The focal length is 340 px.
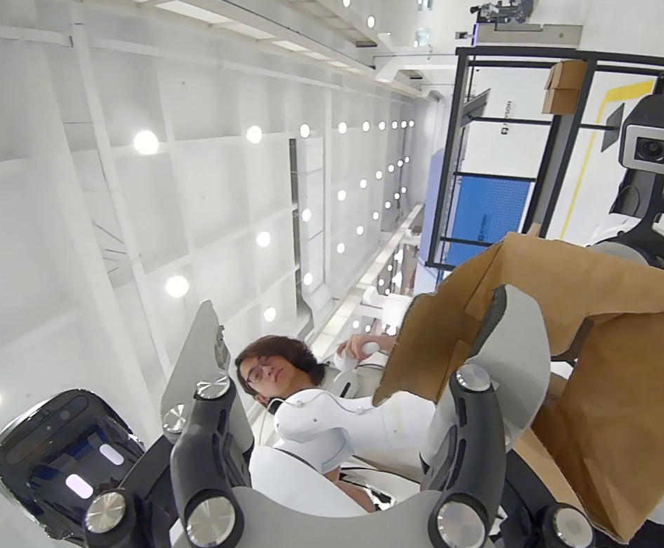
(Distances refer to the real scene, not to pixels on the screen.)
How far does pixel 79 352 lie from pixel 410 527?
4.09 m

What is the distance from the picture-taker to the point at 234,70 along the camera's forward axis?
4062mm

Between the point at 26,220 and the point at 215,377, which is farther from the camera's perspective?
the point at 26,220

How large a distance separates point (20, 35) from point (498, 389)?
406.4 centimetres

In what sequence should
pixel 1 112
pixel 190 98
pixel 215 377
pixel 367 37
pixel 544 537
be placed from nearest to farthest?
1. pixel 544 537
2. pixel 215 377
3. pixel 1 112
4. pixel 190 98
5. pixel 367 37

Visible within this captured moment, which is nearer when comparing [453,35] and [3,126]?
[3,126]

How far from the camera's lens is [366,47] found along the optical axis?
5520 millimetres

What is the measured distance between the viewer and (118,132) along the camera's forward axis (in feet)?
10.75

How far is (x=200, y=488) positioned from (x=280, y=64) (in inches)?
209.10

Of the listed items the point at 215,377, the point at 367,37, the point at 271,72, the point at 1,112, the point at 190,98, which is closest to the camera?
the point at 215,377

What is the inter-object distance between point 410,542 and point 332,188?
19.564ft

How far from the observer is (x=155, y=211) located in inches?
139.71

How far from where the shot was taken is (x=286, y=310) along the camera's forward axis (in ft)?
17.06

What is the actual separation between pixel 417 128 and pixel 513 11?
2.58 meters

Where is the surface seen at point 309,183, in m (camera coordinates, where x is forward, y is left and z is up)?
(5.271, 0.407, 1.383)

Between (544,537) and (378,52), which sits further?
(378,52)

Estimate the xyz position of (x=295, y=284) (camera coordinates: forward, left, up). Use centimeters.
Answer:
(533.9, 64.0, -17.8)

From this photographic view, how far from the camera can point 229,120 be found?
409.4 centimetres

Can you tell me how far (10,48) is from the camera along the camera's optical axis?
2.62m

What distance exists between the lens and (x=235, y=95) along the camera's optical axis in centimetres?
412.5

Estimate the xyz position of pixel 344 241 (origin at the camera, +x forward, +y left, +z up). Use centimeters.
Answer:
(629.4, -14.8, 59.4)

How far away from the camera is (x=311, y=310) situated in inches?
225.64

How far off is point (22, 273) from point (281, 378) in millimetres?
3070
